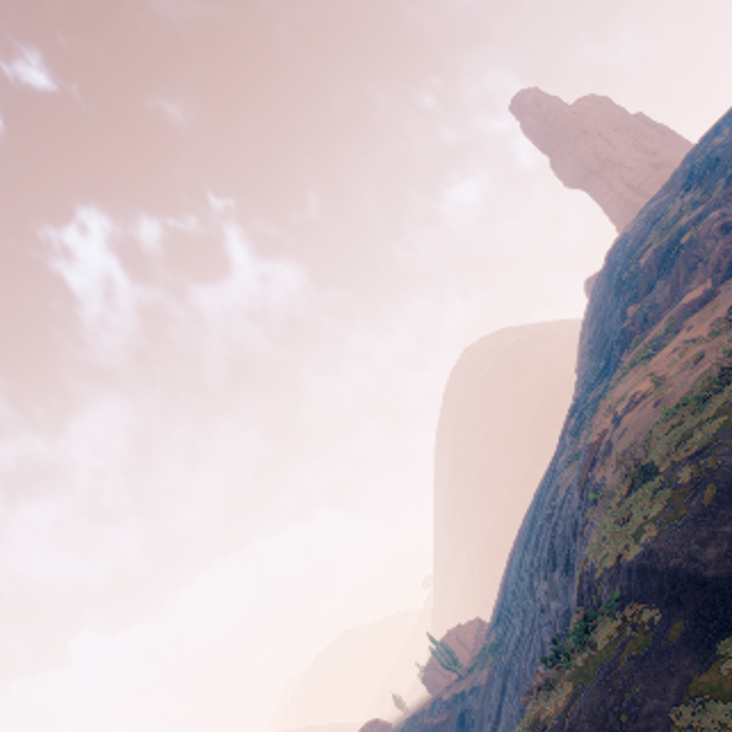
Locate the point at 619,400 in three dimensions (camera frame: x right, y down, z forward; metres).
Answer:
(11.27, 1.53, 34.12)

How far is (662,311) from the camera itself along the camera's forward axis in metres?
46.3

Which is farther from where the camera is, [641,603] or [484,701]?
[484,701]

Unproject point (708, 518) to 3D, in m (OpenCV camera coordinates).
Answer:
(7.60, 3.43, 17.18)

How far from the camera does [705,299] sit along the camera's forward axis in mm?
40245

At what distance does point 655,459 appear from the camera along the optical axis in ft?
70.7

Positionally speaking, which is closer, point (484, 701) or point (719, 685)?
point (719, 685)

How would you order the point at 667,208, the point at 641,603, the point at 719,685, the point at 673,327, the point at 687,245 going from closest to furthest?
the point at 719,685 < the point at 641,603 < the point at 673,327 < the point at 687,245 < the point at 667,208

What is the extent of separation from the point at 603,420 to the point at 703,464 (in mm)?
16579

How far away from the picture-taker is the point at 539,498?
2349 inches

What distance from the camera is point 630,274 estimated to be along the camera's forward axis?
186 ft

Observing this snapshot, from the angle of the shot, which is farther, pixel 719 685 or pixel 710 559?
pixel 710 559

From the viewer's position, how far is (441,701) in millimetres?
58093

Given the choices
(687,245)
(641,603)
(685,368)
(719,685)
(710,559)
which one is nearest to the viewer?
(719,685)

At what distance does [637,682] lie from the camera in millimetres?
15550

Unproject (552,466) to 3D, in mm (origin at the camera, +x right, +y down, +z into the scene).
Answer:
(14481, 7909, 59223)

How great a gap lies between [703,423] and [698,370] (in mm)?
8123

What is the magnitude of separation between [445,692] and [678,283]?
118ft

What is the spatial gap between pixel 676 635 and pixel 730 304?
75.3ft

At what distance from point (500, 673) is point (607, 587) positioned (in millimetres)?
34176

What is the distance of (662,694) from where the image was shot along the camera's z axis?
14864 millimetres

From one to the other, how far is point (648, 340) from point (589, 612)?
89.8ft

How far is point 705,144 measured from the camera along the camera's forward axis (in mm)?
64083
